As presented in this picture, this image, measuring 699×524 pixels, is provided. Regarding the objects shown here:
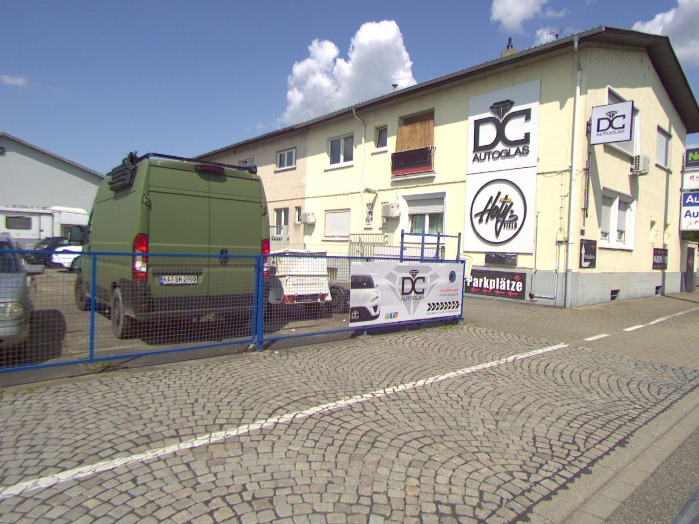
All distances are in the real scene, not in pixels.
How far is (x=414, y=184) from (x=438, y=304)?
9245 mm

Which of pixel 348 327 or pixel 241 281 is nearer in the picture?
pixel 241 281

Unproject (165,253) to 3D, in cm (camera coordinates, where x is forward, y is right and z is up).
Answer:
(527, -213, 9)

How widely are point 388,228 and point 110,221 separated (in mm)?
12333

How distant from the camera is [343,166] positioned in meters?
20.3

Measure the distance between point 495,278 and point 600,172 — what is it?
168 inches

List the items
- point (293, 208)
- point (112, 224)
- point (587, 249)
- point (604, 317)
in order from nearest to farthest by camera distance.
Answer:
point (112, 224), point (604, 317), point (587, 249), point (293, 208)

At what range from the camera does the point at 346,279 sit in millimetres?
7120

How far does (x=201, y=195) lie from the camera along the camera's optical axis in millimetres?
6471

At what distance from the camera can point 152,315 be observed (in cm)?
581

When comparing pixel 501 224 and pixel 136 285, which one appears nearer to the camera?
pixel 136 285

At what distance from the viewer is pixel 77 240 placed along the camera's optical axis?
8674 mm

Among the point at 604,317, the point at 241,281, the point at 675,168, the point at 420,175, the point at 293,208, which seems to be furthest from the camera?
the point at 293,208

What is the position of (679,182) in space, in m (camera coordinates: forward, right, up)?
(18.87, 13.83, 3.22)

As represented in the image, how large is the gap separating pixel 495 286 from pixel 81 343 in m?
11.8

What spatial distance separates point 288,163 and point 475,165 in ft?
47.3

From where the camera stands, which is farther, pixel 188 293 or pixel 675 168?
pixel 675 168

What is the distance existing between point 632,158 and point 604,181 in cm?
235

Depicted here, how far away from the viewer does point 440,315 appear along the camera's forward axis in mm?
8734

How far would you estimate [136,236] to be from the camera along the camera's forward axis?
5930mm

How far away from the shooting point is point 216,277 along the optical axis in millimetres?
6545

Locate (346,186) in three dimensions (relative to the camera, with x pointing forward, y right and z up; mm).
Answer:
(20173, -152, 3231)

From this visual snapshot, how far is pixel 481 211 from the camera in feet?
49.3
